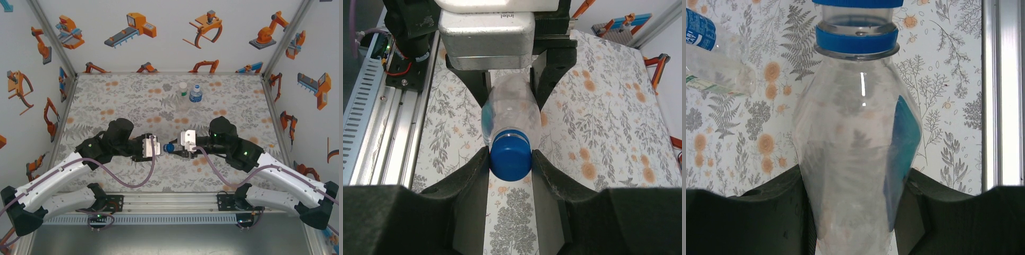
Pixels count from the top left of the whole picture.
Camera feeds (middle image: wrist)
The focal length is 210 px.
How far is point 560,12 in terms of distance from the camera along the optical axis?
9.1 centimetres

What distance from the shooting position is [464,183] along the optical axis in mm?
83

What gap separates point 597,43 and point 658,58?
24.7 centimetres

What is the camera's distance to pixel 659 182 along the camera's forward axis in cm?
55.9

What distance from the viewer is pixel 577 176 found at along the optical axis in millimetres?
481

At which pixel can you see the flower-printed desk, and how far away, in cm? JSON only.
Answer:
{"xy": [597, 133], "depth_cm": 55.4}

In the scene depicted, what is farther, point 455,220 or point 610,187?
point 610,187

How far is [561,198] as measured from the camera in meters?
0.065

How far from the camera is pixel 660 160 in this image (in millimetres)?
593

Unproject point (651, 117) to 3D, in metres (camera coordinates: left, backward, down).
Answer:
(-0.443, -0.660, -0.030)

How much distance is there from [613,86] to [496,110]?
59.5 cm

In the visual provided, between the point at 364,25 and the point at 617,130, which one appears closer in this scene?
the point at 364,25

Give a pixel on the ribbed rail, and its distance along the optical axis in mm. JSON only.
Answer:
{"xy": [374, 133], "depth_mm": 376}

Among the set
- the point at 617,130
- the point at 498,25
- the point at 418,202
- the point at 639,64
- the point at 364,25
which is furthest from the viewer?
the point at 639,64

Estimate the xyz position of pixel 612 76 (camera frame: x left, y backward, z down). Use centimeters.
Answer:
(-32.4, -67.5, -16.2)

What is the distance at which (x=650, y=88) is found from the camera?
0.720 meters

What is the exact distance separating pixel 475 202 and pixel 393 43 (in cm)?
49.5

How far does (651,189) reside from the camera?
0.035 metres

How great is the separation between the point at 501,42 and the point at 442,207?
0.071 m
